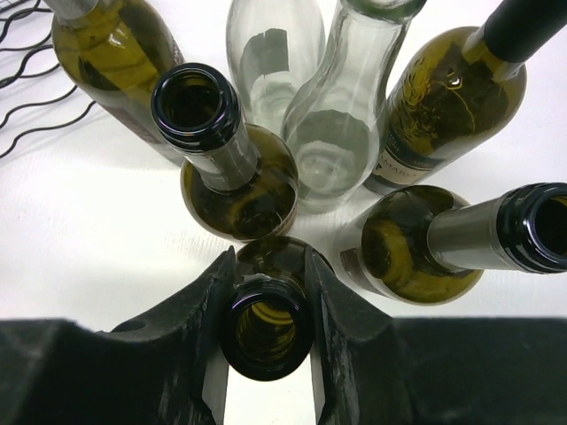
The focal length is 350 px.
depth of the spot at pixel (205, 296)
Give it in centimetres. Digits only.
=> 9.6
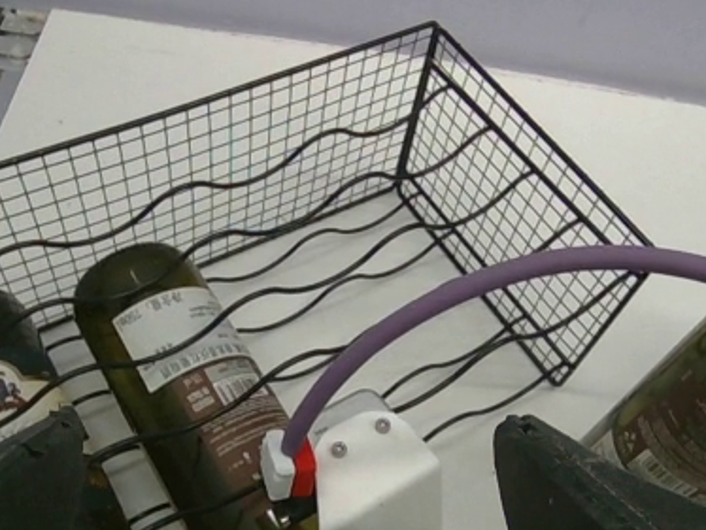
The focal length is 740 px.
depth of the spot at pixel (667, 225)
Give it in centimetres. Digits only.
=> 60.2
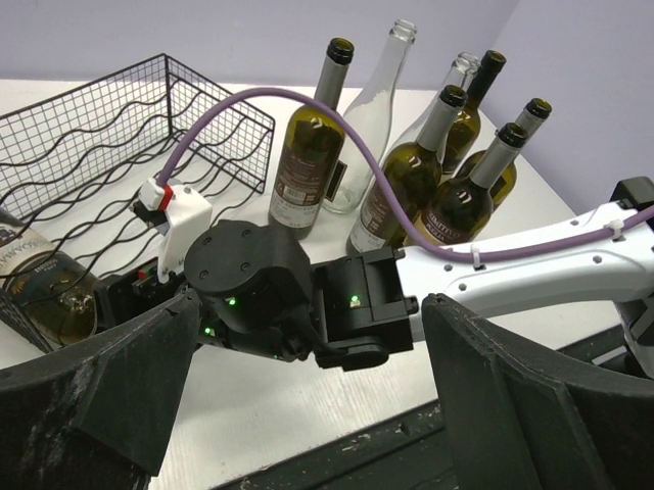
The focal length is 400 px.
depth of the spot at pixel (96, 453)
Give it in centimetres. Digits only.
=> 8.5
